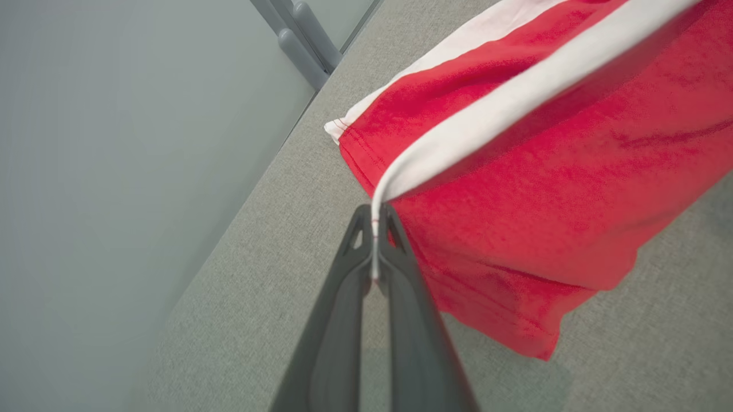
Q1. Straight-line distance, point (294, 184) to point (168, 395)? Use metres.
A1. Around 0.196 metres.

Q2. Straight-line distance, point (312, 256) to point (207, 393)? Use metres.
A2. Around 0.131 metres.

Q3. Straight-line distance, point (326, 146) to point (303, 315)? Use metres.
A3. Around 0.128 metres.

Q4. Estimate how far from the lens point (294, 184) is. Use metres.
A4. Around 0.224 metres.

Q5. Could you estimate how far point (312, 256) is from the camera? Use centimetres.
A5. Around 20.3 centimetres.

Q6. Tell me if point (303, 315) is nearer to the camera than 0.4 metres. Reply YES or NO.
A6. YES.

